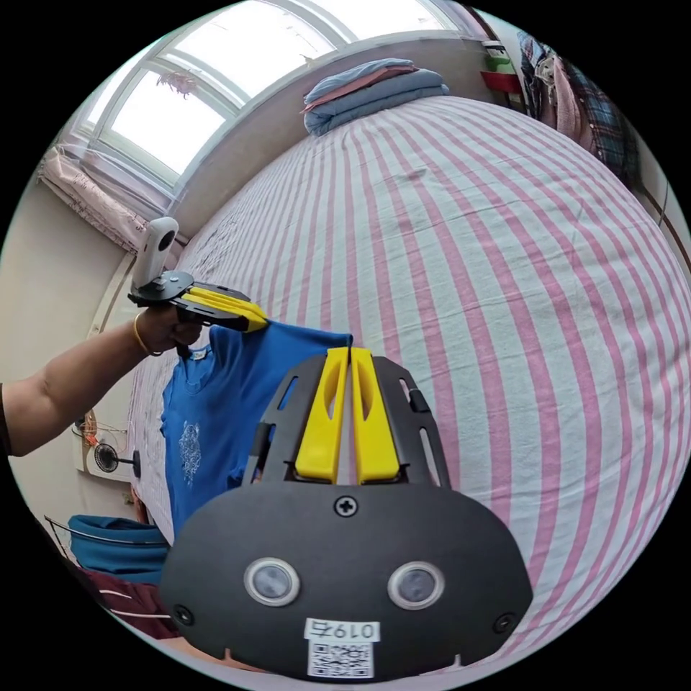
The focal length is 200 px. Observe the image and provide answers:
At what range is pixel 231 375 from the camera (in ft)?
0.863

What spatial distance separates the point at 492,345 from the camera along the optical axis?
4.56 inches

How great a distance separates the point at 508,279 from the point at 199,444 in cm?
46.7

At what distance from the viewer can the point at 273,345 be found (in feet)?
0.740

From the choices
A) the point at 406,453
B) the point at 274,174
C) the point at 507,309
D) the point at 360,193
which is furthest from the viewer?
the point at 274,174

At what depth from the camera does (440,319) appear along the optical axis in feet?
0.466

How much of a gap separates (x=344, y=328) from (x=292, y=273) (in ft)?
0.453

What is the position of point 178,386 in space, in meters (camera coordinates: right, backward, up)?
(-0.435, -0.405, -0.095)

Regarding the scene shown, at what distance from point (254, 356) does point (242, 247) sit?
1.135 feet

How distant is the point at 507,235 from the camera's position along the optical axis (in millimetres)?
124

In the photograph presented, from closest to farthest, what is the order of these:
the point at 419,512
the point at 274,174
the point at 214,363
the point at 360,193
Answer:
1. the point at 419,512
2. the point at 360,193
3. the point at 214,363
4. the point at 274,174

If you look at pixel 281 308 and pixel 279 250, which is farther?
pixel 279 250

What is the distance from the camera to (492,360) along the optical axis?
0.113 m

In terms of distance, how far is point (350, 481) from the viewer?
0.448ft

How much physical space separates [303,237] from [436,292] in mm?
238

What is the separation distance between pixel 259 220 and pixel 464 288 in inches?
20.53

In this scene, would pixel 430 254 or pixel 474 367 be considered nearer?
pixel 474 367

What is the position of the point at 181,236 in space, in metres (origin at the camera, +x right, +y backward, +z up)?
(-1.403, -1.196, 0.960)

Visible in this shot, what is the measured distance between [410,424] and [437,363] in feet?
0.247

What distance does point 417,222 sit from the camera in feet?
0.589

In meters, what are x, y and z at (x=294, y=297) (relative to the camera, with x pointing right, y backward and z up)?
(-0.068, -0.246, 0.066)

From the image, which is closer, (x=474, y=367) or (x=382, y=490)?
(x=382, y=490)

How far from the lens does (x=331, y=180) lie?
1.046ft
